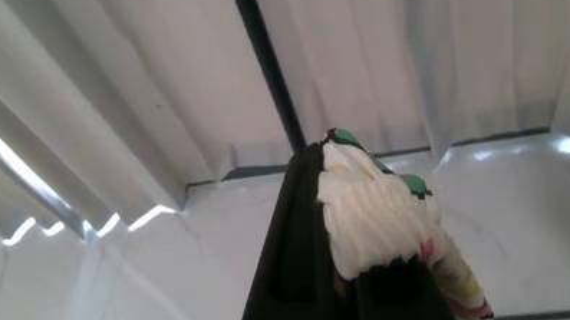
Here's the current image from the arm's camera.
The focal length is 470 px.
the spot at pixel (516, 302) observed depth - 1.2 m
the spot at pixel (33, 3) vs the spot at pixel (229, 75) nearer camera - The spot at pixel (33, 3)
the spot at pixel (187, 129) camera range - 1.5 m
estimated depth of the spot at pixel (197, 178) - 1.7 m
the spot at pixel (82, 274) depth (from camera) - 1.6 m
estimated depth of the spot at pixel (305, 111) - 1.4 m
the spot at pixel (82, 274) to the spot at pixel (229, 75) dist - 0.9 m
